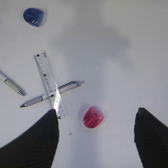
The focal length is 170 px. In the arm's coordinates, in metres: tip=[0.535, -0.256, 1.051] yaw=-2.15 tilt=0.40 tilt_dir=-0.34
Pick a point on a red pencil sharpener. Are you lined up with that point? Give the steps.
Red pencil sharpener: at (93, 117)
Where the gripper would land: (104, 84)
Error right in the image ≈ -0.024 m
Error up in the image ≈ -0.068 m
Image right, in the arm's axes = (cos(yaw), sin(yaw)) = (cos(-2.15), sin(-2.15)) = (-0.547, -0.837)
Image up, in the arm's axes = (-sin(yaw), cos(yaw)) = (0.837, -0.547)
Move = error right × image right + error up × image up = -0.024 × (-0.547, -0.837) + (-0.068) × (0.837, -0.547) = (-0.044, 0.057) m
Goal = tip + move = (0.535, -0.256) + (-0.044, 0.057) = (0.491, -0.199) m
Distance to move = √((-0.044)² + 0.057²) = 0.072 m
Lined up (within 0.02 m)? 0.072 ≥ 0.02, so no
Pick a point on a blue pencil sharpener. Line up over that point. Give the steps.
Blue pencil sharpener: at (33, 16)
Where the gripper would land: (104, 84)
Error right in the image ≈ -0.159 m
Error up in the image ≈ 0.150 m
Image right, in the arm's axes = (cos(yaw), sin(yaw)) = (cos(-2.15), sin(-2.15)) = (-0.547, -0.837)
Image up, in the arm's axes = (-sin(yaw), cos(yaw)) = (0.837, -0.547)
Move = error right × image right + error up × image up = -0.159 × (-0.547, -0.837) + 0.150 × (0.837, -0.547) = (0.213, 0.051) m
Goal = tip + move = (0.535, -0.256) + (0.213, 0.051) = (0.748, -0.205) m
Distance to move = √(0.213² + 0.051²) = 0.219 m
Lined up before the move (within 0.02 m)? 0.219 ≥ 0.02, so no
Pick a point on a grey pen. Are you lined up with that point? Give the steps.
Grey pen: at (66, 87)
Where the gripper would land: (104, 84)
Error right in the image ≈ -0.084 m
Error up in the image ≈ -0.006 m
Image right, in the arm's axes = (cos(yaw), sin(yaw)) = (cos(-2.15), sin(-2.15)) = (-0.547, -0.837)
Image up, in the arm's axes = (-sin(yaw), cos(yaw)) = (0.837, -0.547)
Move = error right × image right + error up × image up = -0.084 × (-0.547, -0.837) + (-0.006) × (0.837, -0.547) = (0.041, 0.074) m
Goal = tip + move = (0.535, -0.256) + (0.041, 0.074) = (0.576, -0.182) m
Distance to move = √(0.041² + 0.074²) = 0.085 m
Lined up (within 0.02 m)? 0.085 ≥ 0.02, so no
